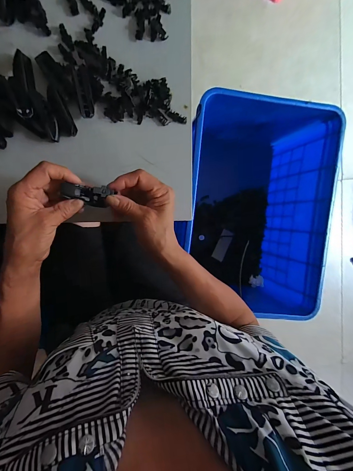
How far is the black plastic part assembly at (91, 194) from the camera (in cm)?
29.7
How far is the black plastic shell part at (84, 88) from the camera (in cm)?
33.8
